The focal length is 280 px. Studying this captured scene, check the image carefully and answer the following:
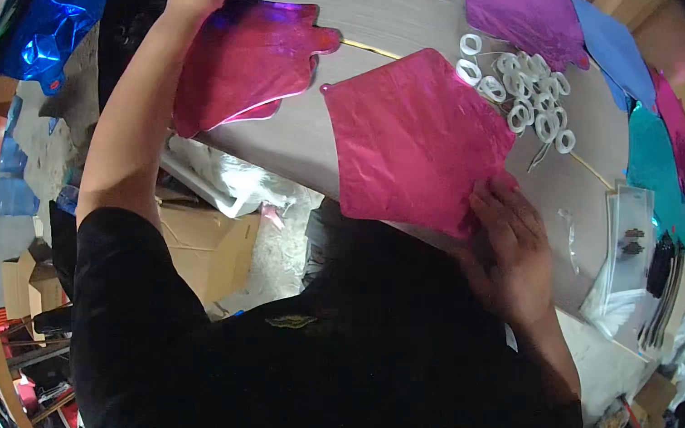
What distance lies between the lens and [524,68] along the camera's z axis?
283 millimetres

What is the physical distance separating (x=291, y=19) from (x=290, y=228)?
87.1 cm

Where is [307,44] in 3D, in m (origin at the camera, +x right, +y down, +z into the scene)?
(-0.042, -0.230, 0.325)

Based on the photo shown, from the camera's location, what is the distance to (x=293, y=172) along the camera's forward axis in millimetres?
333

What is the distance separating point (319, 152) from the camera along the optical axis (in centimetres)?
33.1

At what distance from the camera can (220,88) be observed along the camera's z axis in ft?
1.098

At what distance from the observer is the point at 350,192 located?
0.327 metres

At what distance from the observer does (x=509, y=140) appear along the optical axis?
0.303 meters

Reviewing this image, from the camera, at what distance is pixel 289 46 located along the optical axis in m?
0.326

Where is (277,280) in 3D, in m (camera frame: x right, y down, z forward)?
(-0.269, 0.277, 1.114)

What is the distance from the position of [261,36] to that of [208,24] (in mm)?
118

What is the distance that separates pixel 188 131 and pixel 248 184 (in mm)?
323

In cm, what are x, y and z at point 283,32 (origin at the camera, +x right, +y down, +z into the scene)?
(-7.6, -26.1, 33.0)

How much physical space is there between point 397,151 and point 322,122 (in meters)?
0.097

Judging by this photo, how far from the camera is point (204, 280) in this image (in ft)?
2.208

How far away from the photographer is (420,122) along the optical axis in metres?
0.317

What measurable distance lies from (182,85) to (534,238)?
1.679 ft
